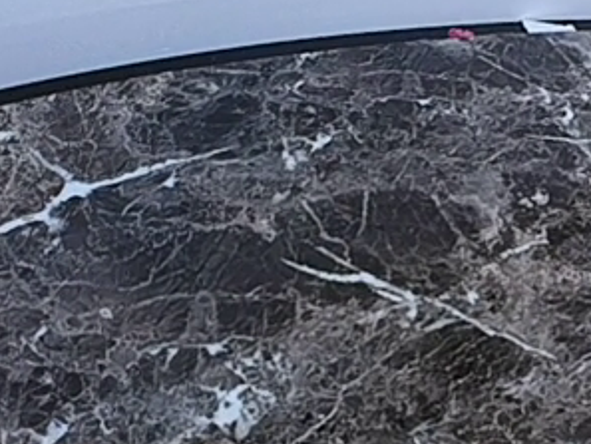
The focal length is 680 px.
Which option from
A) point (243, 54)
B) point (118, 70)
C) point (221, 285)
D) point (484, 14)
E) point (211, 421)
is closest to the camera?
point (211, 421)

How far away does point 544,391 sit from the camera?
367 millimetres

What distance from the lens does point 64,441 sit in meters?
0.307

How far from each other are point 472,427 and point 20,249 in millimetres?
267

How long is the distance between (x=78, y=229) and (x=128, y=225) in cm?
2.9

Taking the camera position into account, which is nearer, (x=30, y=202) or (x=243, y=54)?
(x=30, y=202)

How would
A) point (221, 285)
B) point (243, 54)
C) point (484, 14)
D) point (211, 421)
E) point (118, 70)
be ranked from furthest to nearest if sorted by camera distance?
point (484, 14) → point (243, 54) → point (118, 70) → point (221, 285) → point (211, 421)

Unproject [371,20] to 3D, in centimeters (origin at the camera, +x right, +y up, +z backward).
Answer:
(6.1, 16.8, -55.2)

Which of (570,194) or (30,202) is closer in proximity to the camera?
(30,202)

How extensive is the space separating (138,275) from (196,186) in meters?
0.071

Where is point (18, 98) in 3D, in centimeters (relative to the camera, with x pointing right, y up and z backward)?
(-18.6, 8.4, -43.0)

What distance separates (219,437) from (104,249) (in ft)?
0.407

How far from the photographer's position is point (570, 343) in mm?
390

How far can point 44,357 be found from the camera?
330mm

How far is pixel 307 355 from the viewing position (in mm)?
358

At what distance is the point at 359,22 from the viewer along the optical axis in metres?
0.550

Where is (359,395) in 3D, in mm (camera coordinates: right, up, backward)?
(33, -90, -348)

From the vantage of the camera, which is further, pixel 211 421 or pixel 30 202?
pixel 30 202

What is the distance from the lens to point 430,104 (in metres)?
0.494

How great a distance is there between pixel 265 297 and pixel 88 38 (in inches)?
8.98

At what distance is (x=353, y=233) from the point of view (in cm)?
40.9

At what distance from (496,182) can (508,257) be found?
64 millimetres

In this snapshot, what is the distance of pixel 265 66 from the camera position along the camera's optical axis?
19.12 inches
